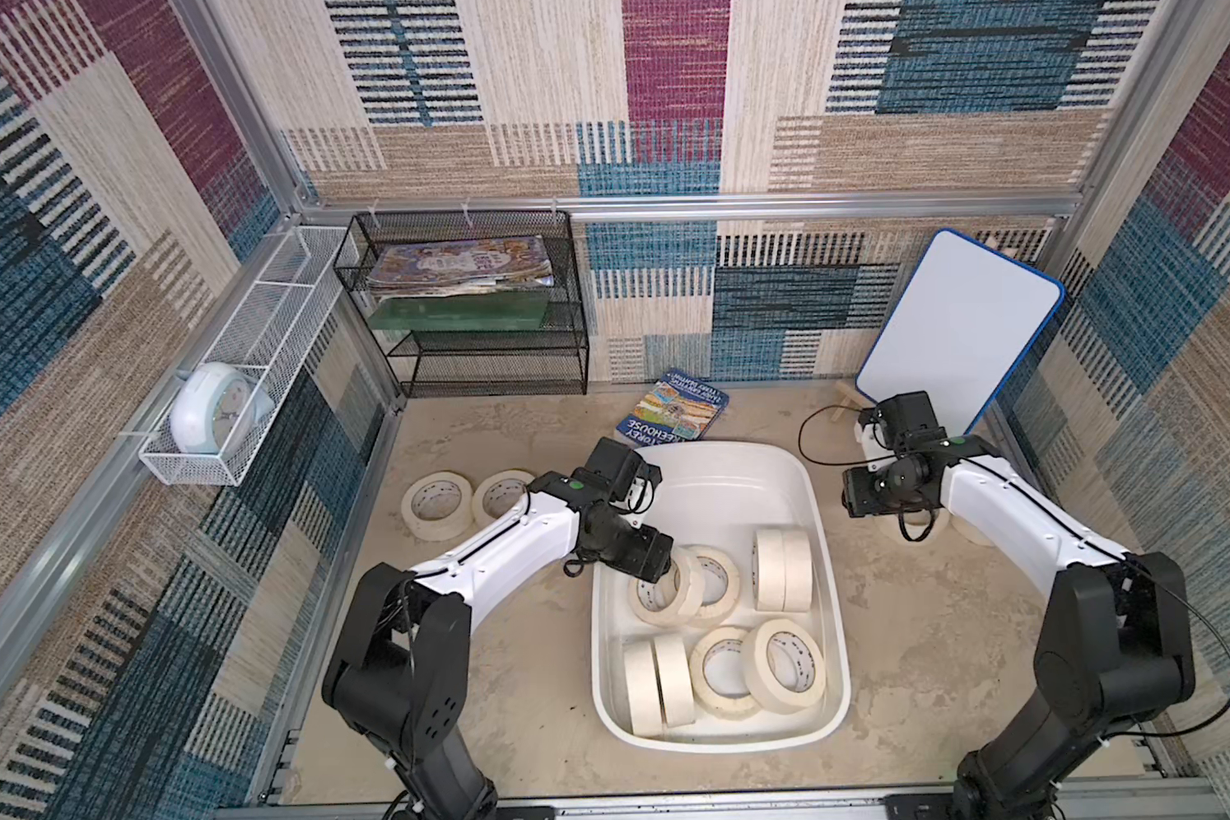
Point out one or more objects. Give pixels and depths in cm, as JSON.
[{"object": "black wire shelf rack", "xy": [517, 328], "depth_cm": 95.5}]
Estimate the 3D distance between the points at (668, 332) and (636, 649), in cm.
62.2
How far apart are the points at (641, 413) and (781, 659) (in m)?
0.501
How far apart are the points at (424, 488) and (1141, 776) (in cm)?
111.0
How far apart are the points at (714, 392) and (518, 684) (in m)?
0.620
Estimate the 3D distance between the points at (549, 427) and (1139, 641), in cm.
92.6
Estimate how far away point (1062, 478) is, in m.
1.065
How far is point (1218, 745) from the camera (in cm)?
77.2
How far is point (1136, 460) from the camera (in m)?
0.897
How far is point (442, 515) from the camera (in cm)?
104.5
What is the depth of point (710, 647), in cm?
86.8
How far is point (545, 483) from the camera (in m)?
0.667
